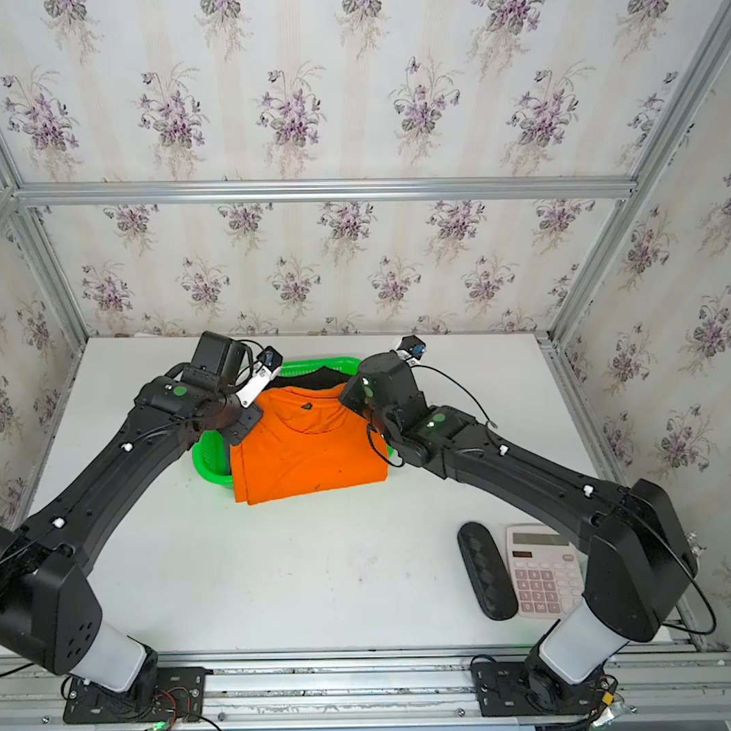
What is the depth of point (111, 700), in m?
0.683
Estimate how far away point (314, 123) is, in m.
0.907
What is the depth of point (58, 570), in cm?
41.3
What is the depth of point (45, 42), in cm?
78.8
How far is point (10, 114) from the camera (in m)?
0.874
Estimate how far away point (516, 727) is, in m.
0.725
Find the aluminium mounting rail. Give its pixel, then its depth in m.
(718, 685), 0.768 m
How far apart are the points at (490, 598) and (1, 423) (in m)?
0.939
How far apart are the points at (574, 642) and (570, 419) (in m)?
0.610
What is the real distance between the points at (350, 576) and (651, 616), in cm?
49.7
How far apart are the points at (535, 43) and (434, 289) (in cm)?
50.0
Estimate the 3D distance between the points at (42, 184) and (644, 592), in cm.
111.2
